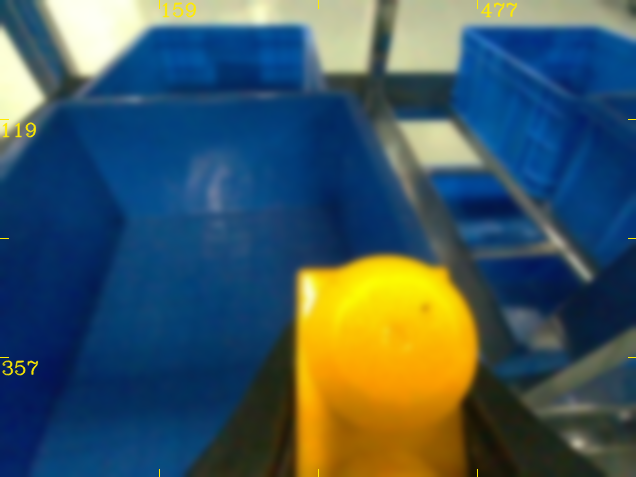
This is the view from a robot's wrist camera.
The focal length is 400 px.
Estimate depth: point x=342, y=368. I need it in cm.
6.2 cm
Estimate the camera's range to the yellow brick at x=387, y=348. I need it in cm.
6.2 cm
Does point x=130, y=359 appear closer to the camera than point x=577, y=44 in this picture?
yes
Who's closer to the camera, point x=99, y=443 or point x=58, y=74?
point x=99, y=443
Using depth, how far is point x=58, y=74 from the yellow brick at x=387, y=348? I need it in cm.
100.3 cm
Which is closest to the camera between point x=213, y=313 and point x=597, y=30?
point x=213, y=313
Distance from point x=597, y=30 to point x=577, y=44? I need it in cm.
4.5 cm
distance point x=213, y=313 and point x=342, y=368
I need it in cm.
41.2 cm
